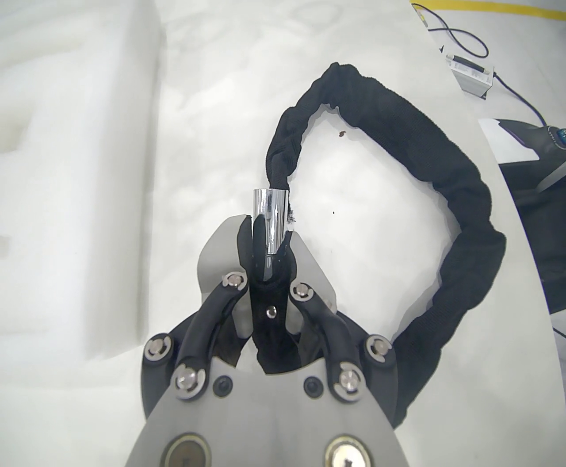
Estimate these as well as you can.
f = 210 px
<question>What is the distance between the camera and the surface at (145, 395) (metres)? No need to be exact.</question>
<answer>Roughly 0.06 m</answer>
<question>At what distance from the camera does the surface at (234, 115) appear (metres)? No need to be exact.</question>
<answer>Roughly 0.18 m</answer>
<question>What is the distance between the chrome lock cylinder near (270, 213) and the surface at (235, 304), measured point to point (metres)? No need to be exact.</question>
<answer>Roughly 0.05 m</answer>
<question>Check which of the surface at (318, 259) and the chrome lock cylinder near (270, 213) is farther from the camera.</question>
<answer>The surface at (318, 259)</answer>
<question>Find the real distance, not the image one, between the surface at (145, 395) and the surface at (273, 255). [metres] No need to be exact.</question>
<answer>Roughly 0.07 m</answer>
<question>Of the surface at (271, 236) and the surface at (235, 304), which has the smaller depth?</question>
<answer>The surface at (235, 304)</answer>
